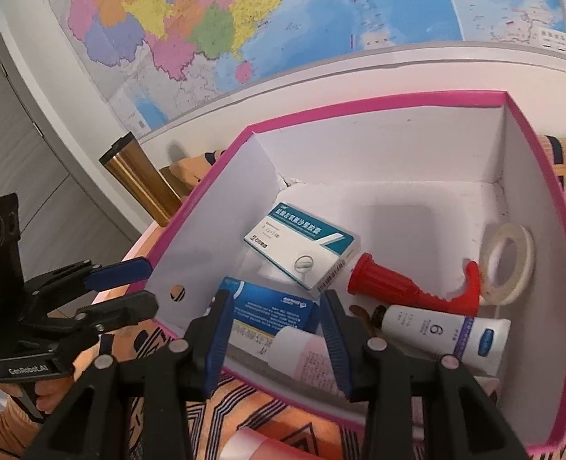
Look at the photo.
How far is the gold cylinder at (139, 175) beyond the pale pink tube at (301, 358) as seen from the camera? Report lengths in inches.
10.6

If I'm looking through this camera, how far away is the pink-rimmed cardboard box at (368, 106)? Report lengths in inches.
8.3

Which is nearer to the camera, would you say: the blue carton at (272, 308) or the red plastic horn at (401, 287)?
red plastic horn

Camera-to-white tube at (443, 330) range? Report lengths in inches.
5.2

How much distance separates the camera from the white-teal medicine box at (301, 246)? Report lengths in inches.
9.7

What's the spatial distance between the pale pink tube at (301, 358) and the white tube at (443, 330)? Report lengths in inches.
3.7

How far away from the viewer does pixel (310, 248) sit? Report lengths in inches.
9.5

